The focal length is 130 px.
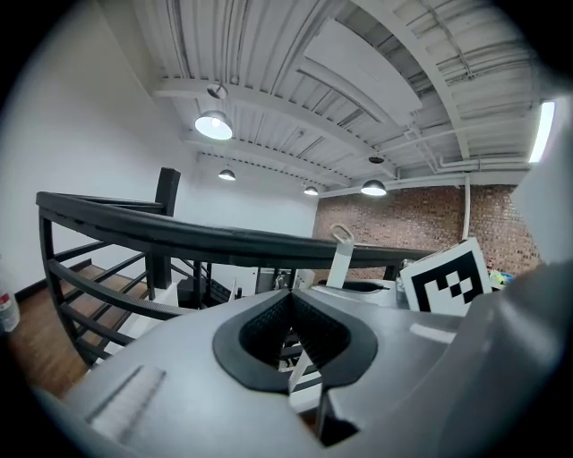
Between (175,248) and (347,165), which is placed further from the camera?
(347,165)

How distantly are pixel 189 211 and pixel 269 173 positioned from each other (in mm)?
3560

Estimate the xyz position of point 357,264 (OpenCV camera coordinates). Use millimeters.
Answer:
(224, 122, 398)

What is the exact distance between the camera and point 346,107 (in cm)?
171.8

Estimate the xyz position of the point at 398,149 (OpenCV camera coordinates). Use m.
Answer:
(2.520, -1.755, 2.308)

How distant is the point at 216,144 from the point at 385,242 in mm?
5411

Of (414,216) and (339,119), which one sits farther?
(414,216)

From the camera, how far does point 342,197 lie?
16.887 feet

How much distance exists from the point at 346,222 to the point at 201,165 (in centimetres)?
589.3

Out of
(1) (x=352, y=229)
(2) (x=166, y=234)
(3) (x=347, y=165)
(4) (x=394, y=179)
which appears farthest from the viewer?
(1) (x=352, y=229)

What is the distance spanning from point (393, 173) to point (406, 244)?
1919mm

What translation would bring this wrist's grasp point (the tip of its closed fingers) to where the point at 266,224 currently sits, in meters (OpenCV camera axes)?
(-0.922, -0.165, 5.519)

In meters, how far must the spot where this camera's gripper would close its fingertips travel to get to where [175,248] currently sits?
0.264

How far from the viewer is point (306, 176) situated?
223.05 inches

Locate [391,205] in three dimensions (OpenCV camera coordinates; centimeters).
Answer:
(289.8, -60.1, 321.4)

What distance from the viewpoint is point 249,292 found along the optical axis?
18.435 ft

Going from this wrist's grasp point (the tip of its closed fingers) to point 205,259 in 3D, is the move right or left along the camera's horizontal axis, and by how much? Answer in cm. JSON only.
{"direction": "left", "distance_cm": 17.9}

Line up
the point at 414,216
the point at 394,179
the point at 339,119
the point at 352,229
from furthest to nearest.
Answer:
the point at 352,229, the point at 394,179, the point at 414,216, the point at 339,119

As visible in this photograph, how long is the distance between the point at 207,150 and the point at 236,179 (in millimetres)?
1553

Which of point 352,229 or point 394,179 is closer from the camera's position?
point 394,179

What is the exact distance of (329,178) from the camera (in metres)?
4.550

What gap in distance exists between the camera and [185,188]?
148.24 inches

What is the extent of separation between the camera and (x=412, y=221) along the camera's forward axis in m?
2.637

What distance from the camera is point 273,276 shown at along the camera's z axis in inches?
239.74

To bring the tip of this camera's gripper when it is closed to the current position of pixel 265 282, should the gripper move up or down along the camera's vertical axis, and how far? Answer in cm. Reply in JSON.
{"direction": "down", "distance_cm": 261.0}

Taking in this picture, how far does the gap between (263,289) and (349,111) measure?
700.2cm

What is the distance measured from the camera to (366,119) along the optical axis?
1833 millimetres
